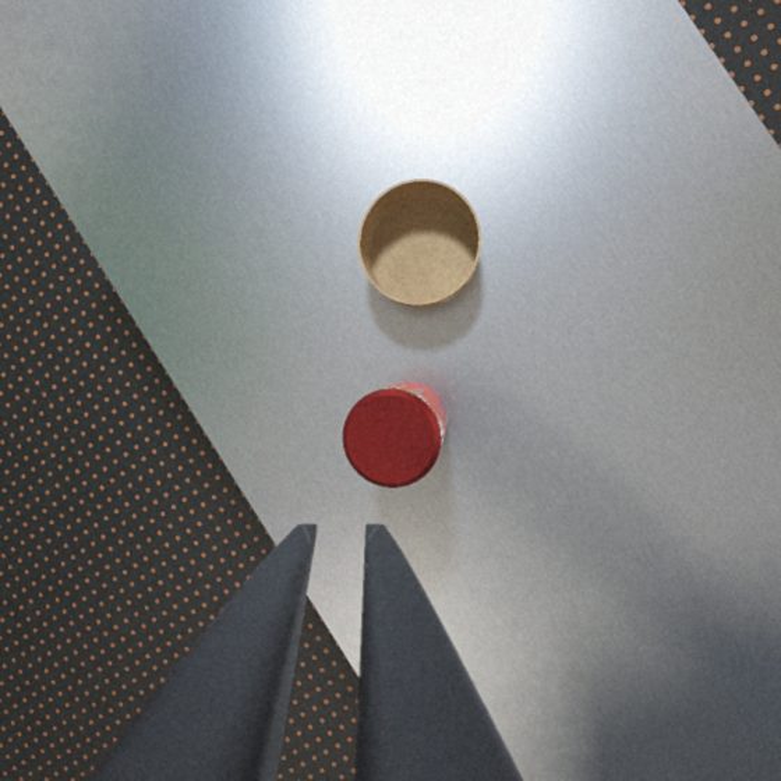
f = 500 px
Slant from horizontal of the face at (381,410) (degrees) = 0
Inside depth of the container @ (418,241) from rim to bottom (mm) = 37
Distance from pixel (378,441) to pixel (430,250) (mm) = 192
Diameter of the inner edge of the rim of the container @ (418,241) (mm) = 94
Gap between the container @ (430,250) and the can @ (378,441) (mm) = 63
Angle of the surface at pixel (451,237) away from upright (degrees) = 90
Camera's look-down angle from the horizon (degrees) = 81
